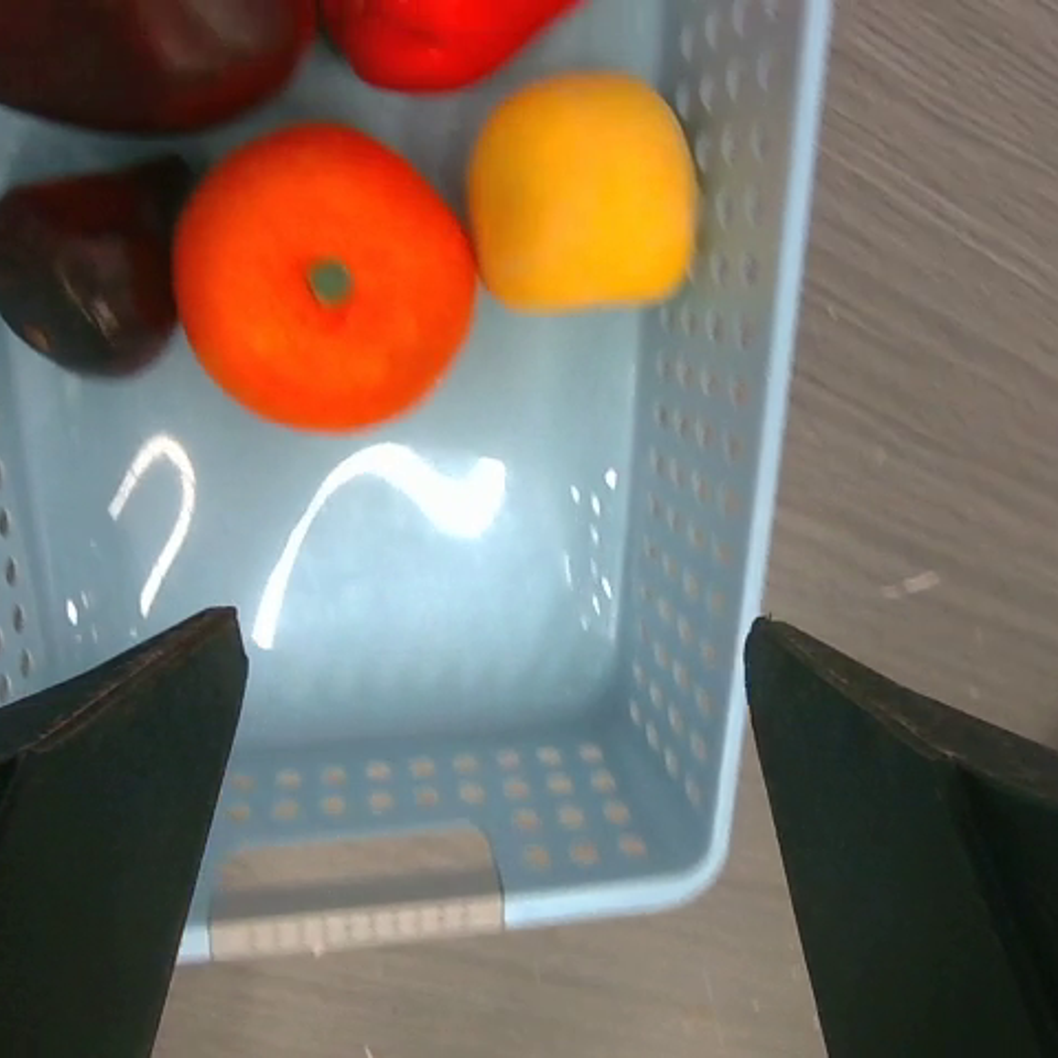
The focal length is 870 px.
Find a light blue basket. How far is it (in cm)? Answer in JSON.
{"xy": [497, 594], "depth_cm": 29.9}
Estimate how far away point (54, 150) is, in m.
0.234
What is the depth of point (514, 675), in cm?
30.9
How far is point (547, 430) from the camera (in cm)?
28.5
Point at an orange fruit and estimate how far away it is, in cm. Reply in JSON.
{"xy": [320, 258], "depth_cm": 20.4}
